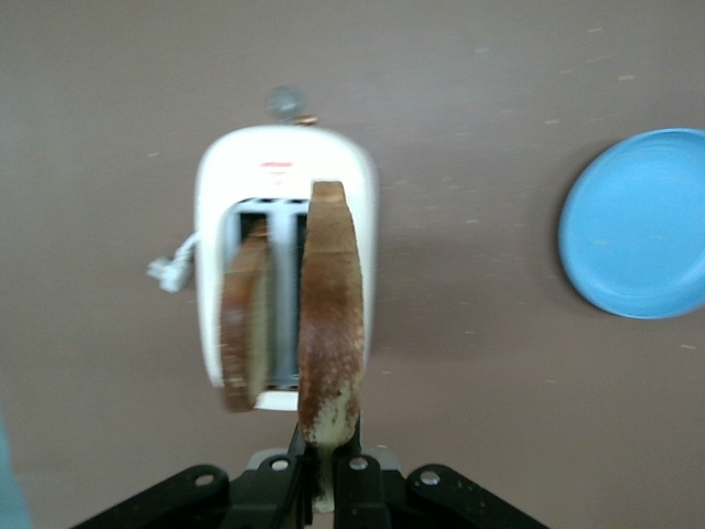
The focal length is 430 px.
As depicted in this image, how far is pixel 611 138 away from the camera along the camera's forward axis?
0.44 m

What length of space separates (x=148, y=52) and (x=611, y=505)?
0.76 metres

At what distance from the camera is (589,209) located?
17.69 inches

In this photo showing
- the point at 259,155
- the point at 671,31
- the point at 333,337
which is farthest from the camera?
the point at 671,31

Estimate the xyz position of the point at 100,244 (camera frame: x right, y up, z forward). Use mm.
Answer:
(-286, 28, 474)

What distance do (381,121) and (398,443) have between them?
1.248 ft

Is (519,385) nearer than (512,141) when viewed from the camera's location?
No

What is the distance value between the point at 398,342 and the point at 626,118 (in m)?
0.34

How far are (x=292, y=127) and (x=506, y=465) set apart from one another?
47.9cm

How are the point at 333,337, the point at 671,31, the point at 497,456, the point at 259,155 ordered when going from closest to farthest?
the point at 333,337 < the point at 259,155 < the point at 671,31 < the point at 497,456

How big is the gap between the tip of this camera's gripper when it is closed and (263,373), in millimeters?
152

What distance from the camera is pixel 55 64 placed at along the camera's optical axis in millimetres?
434

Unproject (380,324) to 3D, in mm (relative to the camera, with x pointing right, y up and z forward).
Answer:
(28, -63, 492)

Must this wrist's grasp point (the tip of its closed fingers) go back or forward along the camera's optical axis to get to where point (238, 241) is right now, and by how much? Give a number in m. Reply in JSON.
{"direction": "forward", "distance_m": 0.152}

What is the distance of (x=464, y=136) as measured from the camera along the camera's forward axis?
44.4 cm

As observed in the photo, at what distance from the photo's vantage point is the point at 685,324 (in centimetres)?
48.7

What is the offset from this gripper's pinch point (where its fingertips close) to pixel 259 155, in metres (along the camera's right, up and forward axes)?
(-0.056, 0.140, 0.128)

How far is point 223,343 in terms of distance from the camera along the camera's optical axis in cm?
24.5

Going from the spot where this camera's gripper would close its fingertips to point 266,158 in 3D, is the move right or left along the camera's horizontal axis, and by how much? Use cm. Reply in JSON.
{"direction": "left", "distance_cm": 5.2}

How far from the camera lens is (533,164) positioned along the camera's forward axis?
449 mm

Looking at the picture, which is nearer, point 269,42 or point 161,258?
point 269,42

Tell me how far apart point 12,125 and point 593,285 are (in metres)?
0.65

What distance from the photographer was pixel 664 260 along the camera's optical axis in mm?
461

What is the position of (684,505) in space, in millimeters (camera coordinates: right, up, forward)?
(417, -300, 540)

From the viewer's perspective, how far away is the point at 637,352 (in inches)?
19.51

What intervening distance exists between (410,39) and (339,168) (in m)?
0.21
